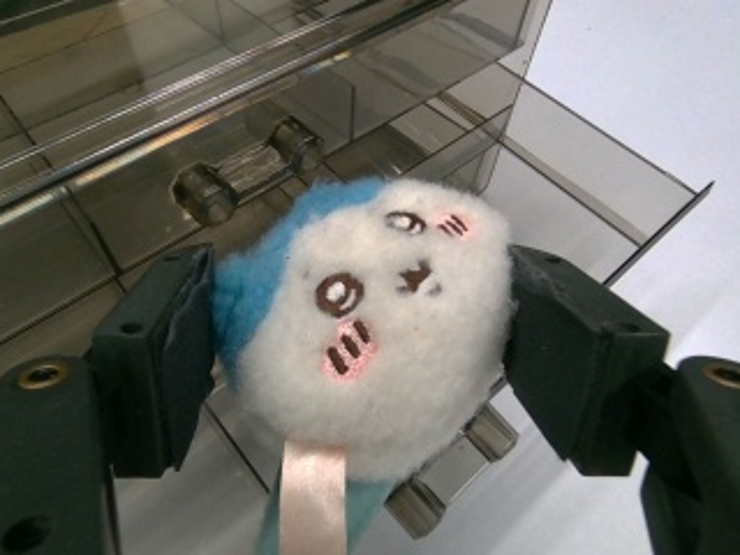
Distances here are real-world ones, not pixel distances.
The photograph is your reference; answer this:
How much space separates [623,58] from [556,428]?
0.960 feet

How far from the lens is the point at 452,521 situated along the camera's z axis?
6.02 inches

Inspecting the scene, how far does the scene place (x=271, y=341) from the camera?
75mm

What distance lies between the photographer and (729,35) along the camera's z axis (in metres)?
0.323

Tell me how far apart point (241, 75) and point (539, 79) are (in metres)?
0.230

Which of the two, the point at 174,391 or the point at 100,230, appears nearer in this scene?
the point at 174,391

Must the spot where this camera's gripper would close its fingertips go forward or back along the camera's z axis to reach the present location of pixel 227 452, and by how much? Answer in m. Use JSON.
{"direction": "forward", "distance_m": 0.045}

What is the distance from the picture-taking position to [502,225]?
0.312 ft

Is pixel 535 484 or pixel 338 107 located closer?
pixel 338 107

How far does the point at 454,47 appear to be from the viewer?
14.5cm

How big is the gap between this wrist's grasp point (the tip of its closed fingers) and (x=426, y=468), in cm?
3.8

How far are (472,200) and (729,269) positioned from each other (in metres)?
0.174

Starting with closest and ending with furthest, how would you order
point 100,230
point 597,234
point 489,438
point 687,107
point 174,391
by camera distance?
point 174,391 < point 100,230 < point 489,438 < point 597,234 < point 687,107

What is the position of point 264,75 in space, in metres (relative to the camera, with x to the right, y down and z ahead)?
(-0.023, -0.044, 0.107)

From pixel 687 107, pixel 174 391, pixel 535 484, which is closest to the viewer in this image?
pixel 174 391

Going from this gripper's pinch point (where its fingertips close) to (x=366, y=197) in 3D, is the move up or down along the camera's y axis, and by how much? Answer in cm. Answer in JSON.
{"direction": "up", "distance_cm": 2.2}

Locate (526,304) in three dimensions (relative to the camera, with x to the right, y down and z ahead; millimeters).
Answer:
(26, 5, 88)

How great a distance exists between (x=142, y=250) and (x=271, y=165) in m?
0.036

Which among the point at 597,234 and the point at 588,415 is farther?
the point at 597,234

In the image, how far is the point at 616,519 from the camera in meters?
0.157

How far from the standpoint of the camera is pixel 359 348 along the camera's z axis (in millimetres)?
73

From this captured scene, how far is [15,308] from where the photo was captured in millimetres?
97

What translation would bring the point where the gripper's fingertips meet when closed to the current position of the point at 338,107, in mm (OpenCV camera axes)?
(-7, -51, 13)

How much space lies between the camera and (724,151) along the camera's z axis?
260mm

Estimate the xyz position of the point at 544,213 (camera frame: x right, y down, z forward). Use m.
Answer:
(0.077, -0.028, 0.230)
